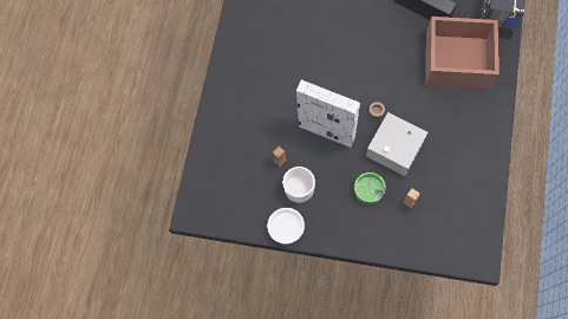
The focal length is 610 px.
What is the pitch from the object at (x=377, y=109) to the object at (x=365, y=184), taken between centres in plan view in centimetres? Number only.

16.2

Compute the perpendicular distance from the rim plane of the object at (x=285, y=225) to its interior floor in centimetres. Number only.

1.3

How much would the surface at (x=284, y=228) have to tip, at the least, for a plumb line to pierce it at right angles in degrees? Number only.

0

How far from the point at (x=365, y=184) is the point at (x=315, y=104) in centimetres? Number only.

18.8

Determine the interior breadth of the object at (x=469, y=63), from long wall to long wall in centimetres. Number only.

10.3

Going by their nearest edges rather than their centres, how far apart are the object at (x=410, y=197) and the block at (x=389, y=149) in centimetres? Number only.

4.1

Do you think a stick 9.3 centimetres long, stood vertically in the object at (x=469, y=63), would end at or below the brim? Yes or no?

No.

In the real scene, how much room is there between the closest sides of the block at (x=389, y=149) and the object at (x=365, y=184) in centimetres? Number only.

3.0

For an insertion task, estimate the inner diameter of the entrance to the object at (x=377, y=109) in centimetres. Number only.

2.0

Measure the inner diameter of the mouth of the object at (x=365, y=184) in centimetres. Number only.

5.3

